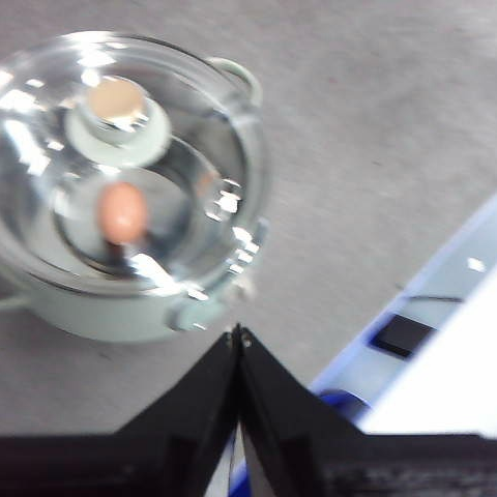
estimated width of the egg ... 1.8 inches.
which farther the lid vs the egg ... The egg.
